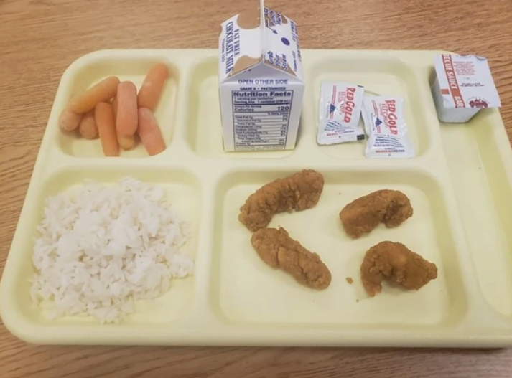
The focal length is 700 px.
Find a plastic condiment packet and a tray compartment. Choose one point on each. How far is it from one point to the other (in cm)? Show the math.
Plastic condiment packet: pixel (340, 113), depth ≈ 53.1 cm
Tray compartment: pixel (339, 252), depth ≈ 48.5 cm
Difference in the image plane ≈ 10.1 cm
Depth difference = 53.1 - 48.5 = 4.6 cm
Total distance = √(difference in the image plane² + depth difference²) = √(10.1² + 4.6²) = 11.1 cm
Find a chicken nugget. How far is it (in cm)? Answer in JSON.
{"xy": [281, 198], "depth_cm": 49.0}
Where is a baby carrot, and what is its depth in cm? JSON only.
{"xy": [126, 109], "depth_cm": 51.6}
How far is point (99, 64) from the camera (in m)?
0.553
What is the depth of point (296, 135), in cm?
51.1
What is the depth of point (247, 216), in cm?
48.5
